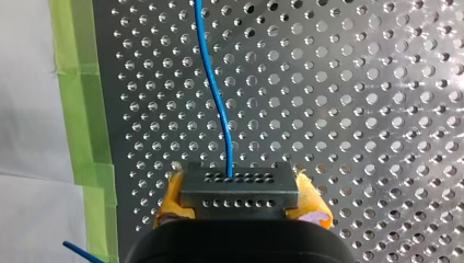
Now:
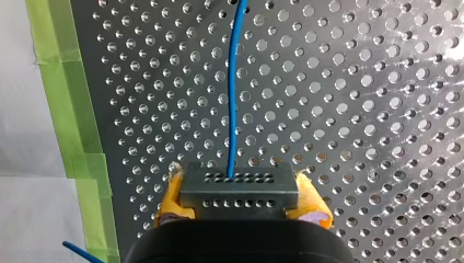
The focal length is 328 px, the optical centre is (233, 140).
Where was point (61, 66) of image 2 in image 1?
[79, 78]
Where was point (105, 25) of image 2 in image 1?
[125, 44]
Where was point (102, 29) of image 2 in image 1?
[122, 47]
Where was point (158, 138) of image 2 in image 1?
[166, 155]
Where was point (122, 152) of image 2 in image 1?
[130, 166]
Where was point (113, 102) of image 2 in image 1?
[126, 117]
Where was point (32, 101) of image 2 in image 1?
[47, 108]
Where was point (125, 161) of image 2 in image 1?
[132, 174]
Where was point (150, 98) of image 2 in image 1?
[162, 117]
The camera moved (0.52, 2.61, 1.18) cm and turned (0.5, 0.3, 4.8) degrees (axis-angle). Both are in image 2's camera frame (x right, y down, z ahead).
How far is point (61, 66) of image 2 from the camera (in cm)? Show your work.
Same point in image 1: (79, 78)
Lens distortion: small
With the camera's turn undone = (79, 78) rotated by (-0.5, -0.3, -4.8) degrees = (73, 94)
Shift in y = 94 − 66 = 28 px
Pixels from centre = 94 − 140 = -46 px
Depth = (focal length × move down − pixels from centre × move ahead) ÷ shift = (328 × 2.61 − (-46) × 1.18) ÷ 28 = (856.08 − (-54.28)) ÷ 28 = 910.36 ÷ 28 = 32.5 cm
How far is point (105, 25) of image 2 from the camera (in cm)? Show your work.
Same point in image 1: (125, 44)
Lens distortion: small
With the camera's turn undone = (125, 44) rotated by (-0.5, -0.3, -4.8) degrees = (116, 56)
Shift in y = 56 − 25 = 31 px
Pixels from centre = 56 − 140 = -84 px
Depth = (focal length × move down − pixels from centre × move ahead) ÷ shift = (328 × 2.61 − (-84) × 1.18) ÷ 31 = (856.08 − (-99.12)) ÷ 31 = 955.2 ÷ 31 = 30.8 cm
